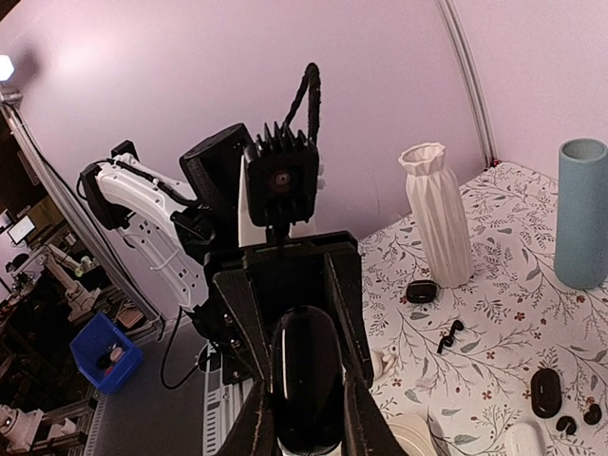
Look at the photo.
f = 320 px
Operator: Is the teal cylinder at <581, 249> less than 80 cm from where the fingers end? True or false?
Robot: True.
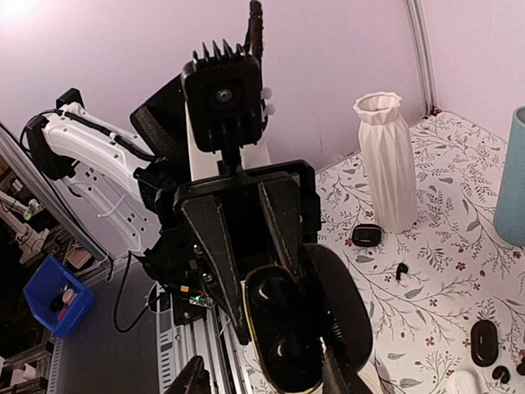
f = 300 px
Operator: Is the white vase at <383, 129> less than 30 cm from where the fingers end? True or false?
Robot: False.
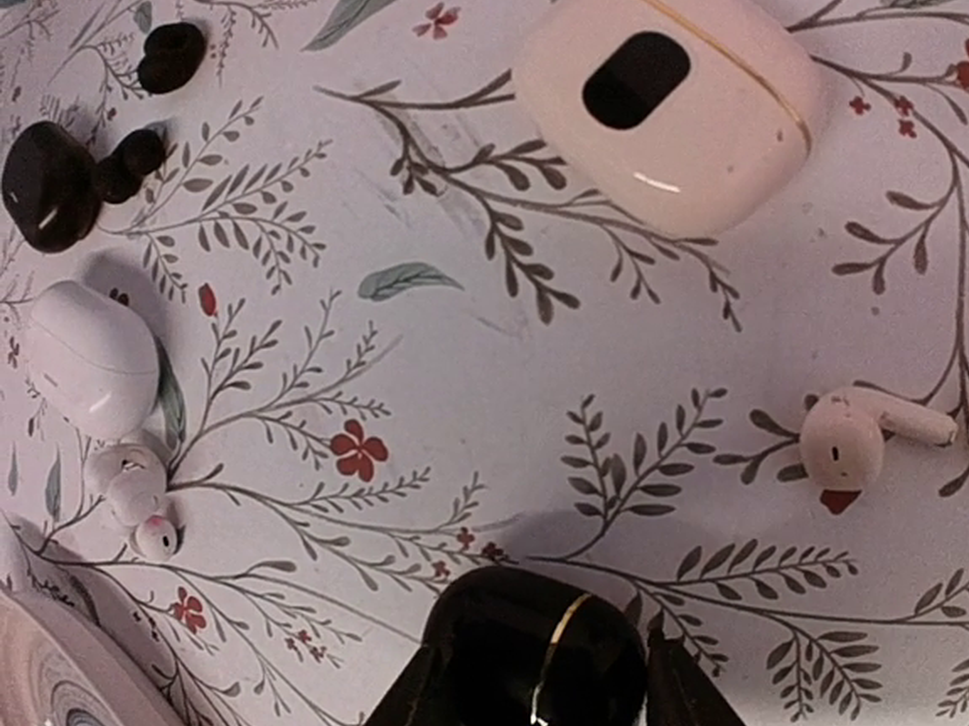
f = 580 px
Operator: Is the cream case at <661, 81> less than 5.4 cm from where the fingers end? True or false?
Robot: False.
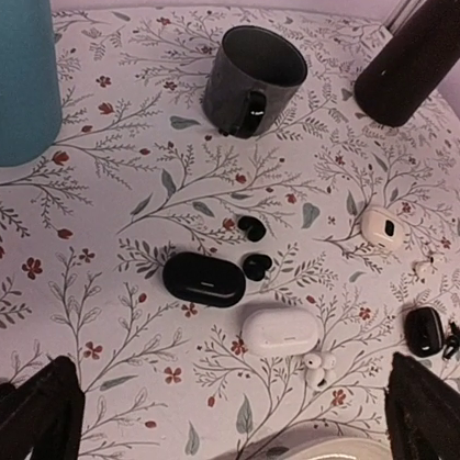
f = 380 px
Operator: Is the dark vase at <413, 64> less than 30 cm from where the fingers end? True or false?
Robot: False.
